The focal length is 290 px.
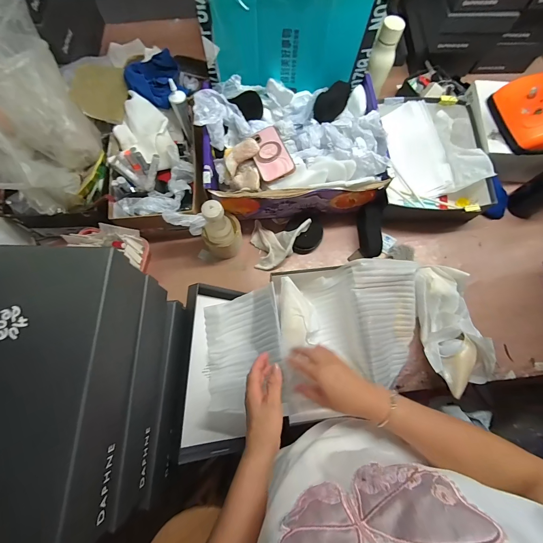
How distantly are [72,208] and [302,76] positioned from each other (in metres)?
0.615

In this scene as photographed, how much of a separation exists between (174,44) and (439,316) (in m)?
1.139

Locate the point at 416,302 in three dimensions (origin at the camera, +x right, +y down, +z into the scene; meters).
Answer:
(0.323, 0.068, 0.646)

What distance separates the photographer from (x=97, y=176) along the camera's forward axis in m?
0.652

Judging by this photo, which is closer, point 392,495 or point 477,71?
point 392,495

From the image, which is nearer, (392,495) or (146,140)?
(392,495)

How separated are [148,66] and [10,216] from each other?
1.537 feet

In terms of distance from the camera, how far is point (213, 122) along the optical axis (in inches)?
23.95

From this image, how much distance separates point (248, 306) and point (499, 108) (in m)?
0.764

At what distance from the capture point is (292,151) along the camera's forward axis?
66.2cm

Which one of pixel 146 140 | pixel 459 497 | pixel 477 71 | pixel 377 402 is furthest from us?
pixel 477 71

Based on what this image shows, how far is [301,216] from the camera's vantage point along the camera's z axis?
0.698 m

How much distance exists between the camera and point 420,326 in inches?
25.75

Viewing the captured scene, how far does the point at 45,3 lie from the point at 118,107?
0.986 ft

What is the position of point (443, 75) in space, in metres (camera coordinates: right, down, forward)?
(0.485, -0.553, 0.821)

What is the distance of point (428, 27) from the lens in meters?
0.799

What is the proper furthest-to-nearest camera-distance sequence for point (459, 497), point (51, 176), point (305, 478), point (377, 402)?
point (51, 176) → point (377, 402) → point (305, 478) → point (459, 497)

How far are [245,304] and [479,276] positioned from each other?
1.904 ft

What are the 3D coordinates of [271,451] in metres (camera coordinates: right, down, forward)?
(0.000, 0.238, 0.384)

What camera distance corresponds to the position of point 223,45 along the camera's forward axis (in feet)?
1.992

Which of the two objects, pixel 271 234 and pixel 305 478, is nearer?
pixel 305 478

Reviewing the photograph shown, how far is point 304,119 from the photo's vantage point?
2.215 ft

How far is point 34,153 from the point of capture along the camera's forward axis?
0.629 metres
